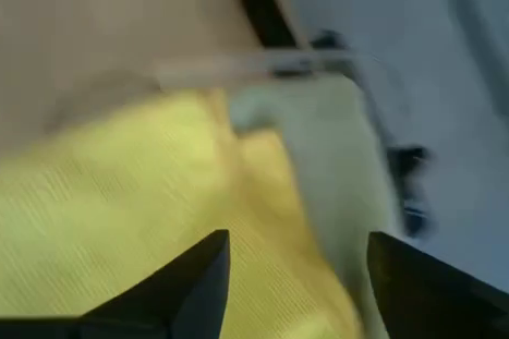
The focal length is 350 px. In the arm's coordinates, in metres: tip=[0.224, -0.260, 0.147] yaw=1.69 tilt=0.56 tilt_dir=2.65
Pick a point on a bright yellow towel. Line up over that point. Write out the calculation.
Bright yellow towel: pixel (112, 207)
Going straight down, the gripper lands at: (233, 244)
Gap right in the picture ≈ -0.057 m
Gap up in the picture ≈ 0.018 m
Picture right, in the arm's axes = (cos(yaw), sin(yaw)) = (cos(1.69), sin(1.69)) = (-0.119, 0.993)
Picture up, in the arm's axes = (-sin(yaw), cos(yaw)) = (-0.993, -0.119)
Move = gap right × picture right + gap up × picture up = -0.057 × (-0.119, 0.993) + 0.018 × (-0.993, -0.119) = (-0.011, -0.059) m
Goal = tip + move = (0.224, -0.260) + (-0.011, -0.059) = (0.213, -0.319) m
Length of the move = √((-0.011)² + (-0.059)²) = 0.060 m
Lined up already (within 0.02 m)? 0.060 ≥ 0.02, so no
